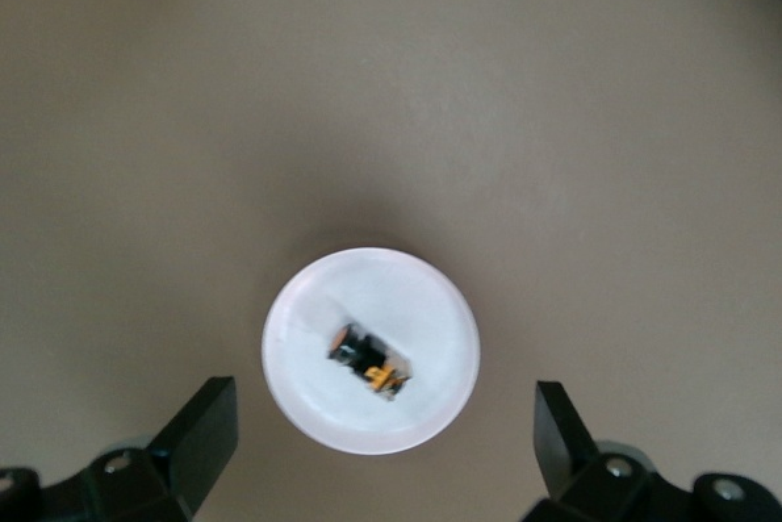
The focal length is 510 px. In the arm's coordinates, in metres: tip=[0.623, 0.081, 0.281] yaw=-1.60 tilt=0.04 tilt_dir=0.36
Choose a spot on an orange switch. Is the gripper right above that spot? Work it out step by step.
Orange switch: at (369, 359)
Where the gripper would land: (413, 255)
Error right in the picture ≈ -0.037 m
Error up in the picture ≈ -0.084 m
Picture right, in the arm's axes = (cos(yaw), sin(yaw)) = (cos(-1.60), sin(-1.60)) = (-0.029, -1.000)
Picture up, in the arm's axes = (-sin(yaw), cos(yaw)) = (1.000, -0.029)
Move = error right × picture right + error up × picture up = -0.037 × (-0.029, -1.000) + (-0.084) × (1.000, -0.029) = (-0.083, 0.039) m
New position = tip + move = (0.623, 0.081) + (-0.083, 0.039) = (0.540, 0.120) m
Length of the move = √((-0.083)² + 0.039²) = 0.092 m
Lined up (within 0.02 m)? 0.092 ≥ 0.02, so no
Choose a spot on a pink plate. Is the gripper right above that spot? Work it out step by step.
Pink plate: at (305, 381)
Where the gripper would land: (413, 255)
Error right in the picture ≈ -0.099 m
Error up in the picture ≈ -0.117 m
Picture right, in the arm's axes = (cos(yaw), sin(yaw)) = (cos(-1.60), sin(-1.60)) = (-0.029, -1.000)
Picture up, in the arm's axes = (-sin(yaw), cos(yaw)) = (1.000, -0.029)
Move = error right × picture right + error up × picture up = -0.099 × (-0.029, -1.000) + (-0.117) × (1.000, -0.029) = (-0.114, 0.102) m
New position = tip + move = (0.623, 0.081) + (-0.114, 0.102) = (0.509, 0.183) m
Length of the move = √((-0.114)² + 0.102²) = 0.153 m
Lined up (within 0.02 m)? 0.153 ≥ 0.02, so no
